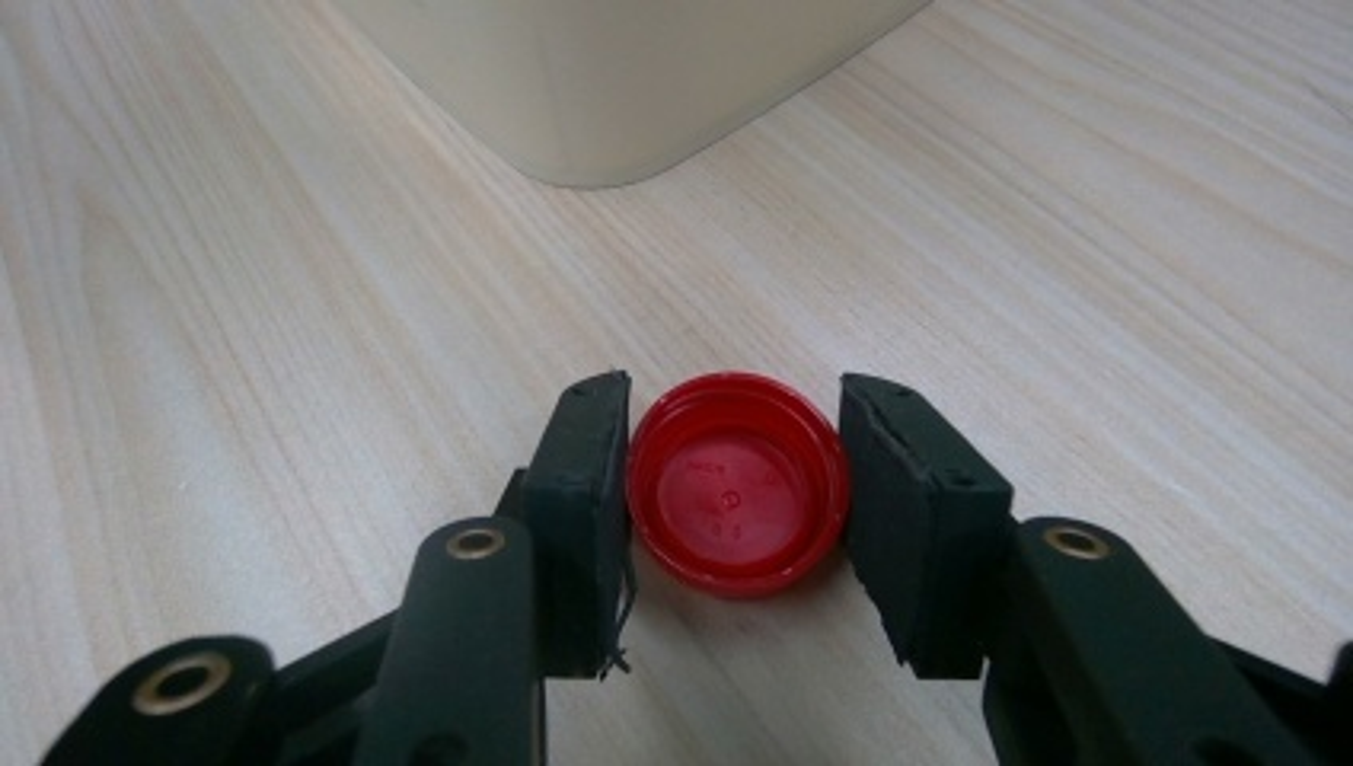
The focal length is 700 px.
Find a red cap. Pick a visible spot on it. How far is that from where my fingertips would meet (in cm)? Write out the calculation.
Where the fingertips would meet: at (730, 423), depth ≈ 11.2 cm
Red cap: at (738, 486), depth ≈ 9.1 cm
Ahead = object depth − fingertip depth = 9.1 − 11.2 = -2.1 cm
Right of the fingertips ≈ -0.1 cm
Down from the fingertips ≈ 0.7 cm
Straight-line distance = √(ahead² + right² + down²) = √((-2.1)² + (-0.1)² + 0.7²) = 2.2 cm
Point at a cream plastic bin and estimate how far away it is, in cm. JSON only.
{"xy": [598, 87], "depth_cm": 12.3}
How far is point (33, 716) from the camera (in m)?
0.099
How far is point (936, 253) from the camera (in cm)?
13.5
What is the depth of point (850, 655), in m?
0.099
